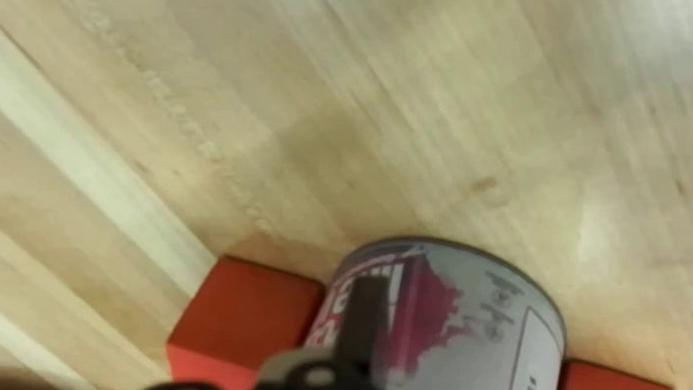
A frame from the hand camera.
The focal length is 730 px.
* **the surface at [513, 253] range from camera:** 204 mm
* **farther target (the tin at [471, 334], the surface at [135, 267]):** The surface at [135, 267]
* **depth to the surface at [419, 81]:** 176 mm
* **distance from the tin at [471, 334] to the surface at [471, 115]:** 60 mm
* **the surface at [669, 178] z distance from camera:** 166 mm
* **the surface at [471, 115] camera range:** 177 mm
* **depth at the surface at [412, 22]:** 165 mm
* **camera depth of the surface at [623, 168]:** 170 mm
